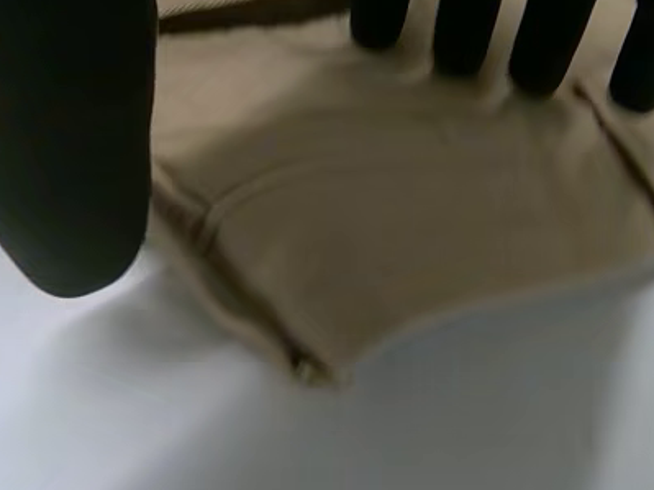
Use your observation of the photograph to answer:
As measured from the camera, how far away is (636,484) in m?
0.119

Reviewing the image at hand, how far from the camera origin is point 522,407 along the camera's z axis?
5.12 inches

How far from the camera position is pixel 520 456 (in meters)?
0.122

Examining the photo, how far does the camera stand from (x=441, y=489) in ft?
0.385

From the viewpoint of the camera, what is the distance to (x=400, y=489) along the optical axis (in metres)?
0.116

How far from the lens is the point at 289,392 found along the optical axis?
0.409 ft
